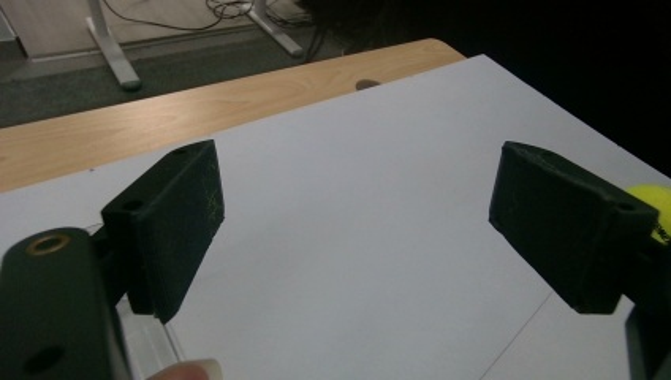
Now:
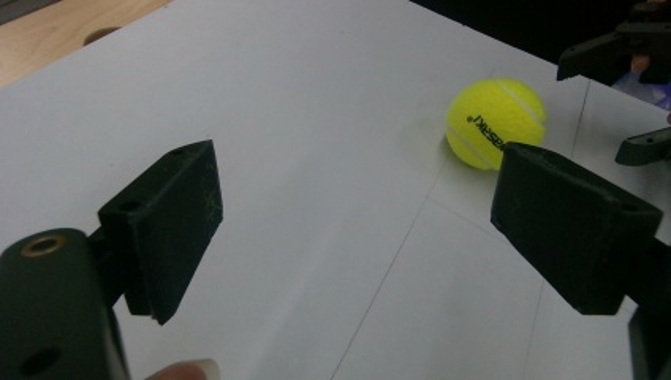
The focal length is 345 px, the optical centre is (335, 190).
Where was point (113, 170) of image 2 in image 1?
[392, 164]
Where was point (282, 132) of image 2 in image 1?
[488, 177]
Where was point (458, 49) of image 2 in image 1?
[612, 162]
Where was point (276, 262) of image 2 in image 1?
[487, 250]
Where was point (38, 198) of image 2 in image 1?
[355, 166]
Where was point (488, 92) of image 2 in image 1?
[655, 193]
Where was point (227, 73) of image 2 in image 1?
[452, 130]
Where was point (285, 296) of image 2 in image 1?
[493, 272]
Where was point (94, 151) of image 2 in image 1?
[381, 150]
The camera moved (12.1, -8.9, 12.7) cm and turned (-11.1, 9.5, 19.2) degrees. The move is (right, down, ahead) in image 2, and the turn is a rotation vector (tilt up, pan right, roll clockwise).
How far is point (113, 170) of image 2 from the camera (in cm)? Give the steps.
In image 1: (392, 164)
Lens distortion: small
Without the rotation = (392, 164) rotated by (11.1, -9.5, -19.2) degrees = (313, 88)
Disparity in x = 313 − 113 = 200 px
Pixels from centre = 313 − 335 = -22 px
Depth = (focal length × move right − pixels from centre × move ahead) / disparity = (345 × 12.1 − (-22) × 12.7) / 200 = (4174.5 − (-279.4)) / 200 = 4453.9 / 200 = 22.3 cm
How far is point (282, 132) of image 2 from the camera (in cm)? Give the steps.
In image 1: (488, 177)
Lens distortion: small
Without the rotation = (488, 177) rotated by (11.1, -9.5, -19.2) degrees = (406, 72)
Disparity in x = 406 − 282 = 124 px
Pixels from centre = 406 − 335 = 71 px
Depth = (focal length × move right − pixels from centre × move ahead) / disparity = (345 × 12.1 − 71 × 12.7) / 124 = (4174.5 − 901.7) / 124 = 3272.8 / 124 = 26.4 cm
